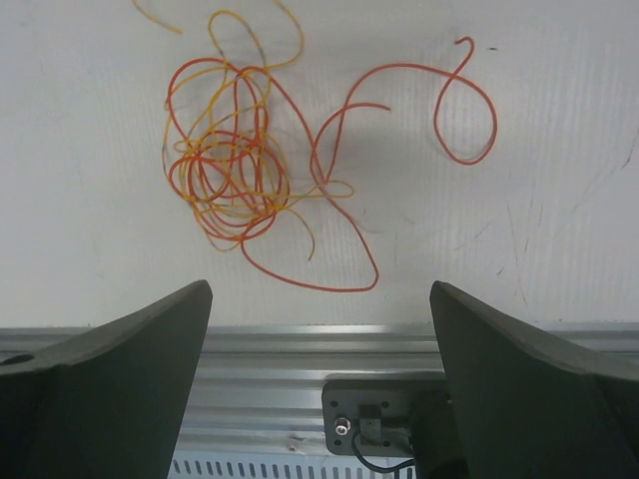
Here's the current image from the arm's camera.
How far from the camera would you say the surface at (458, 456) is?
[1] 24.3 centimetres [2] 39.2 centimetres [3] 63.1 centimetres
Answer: [1] 24.3 centimetres
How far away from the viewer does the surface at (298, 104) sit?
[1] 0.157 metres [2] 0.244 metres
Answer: [2] 0.244 metres
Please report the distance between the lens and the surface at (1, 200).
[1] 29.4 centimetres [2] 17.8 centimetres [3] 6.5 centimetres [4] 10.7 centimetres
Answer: [1] 29.4 centimetres
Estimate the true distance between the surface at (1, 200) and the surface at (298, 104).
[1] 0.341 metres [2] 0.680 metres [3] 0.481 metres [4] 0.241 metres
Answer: [4] 0.241 metres
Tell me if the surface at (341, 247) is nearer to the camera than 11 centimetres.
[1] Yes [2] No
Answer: [2] No
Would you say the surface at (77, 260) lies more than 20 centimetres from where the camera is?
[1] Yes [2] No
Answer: [1] Yes
